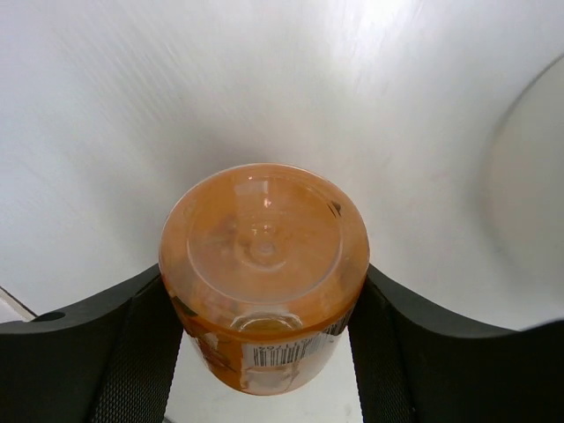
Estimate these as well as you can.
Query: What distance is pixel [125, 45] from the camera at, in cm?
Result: 19.1 cm
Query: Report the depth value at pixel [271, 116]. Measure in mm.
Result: 209 mm
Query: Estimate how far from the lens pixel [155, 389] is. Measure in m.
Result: 0.105 m
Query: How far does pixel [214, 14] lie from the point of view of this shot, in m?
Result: 0.186 m
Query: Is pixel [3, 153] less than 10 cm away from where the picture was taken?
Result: Nope
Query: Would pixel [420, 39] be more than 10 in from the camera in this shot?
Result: Nope
